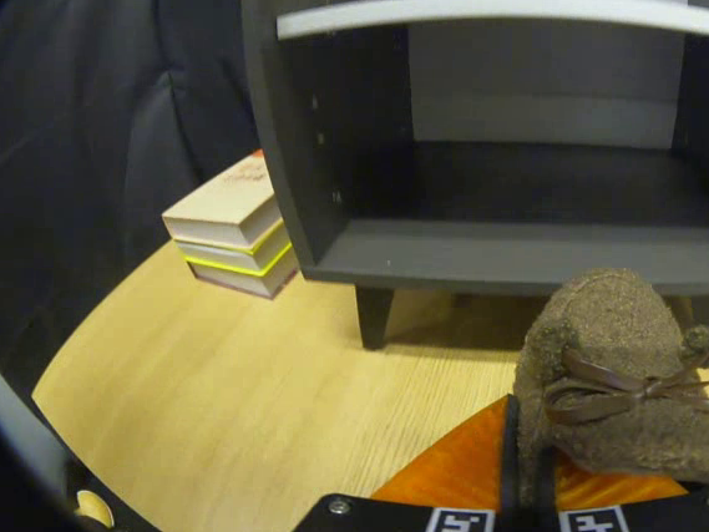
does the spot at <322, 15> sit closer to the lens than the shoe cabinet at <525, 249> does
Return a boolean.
true

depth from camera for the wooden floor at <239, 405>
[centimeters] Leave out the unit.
36.3

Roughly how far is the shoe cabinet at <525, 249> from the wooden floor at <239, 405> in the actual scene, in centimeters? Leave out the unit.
30.5

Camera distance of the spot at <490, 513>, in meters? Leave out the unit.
0.069

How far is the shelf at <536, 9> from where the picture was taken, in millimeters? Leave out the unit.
149

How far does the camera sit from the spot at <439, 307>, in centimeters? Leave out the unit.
41.3

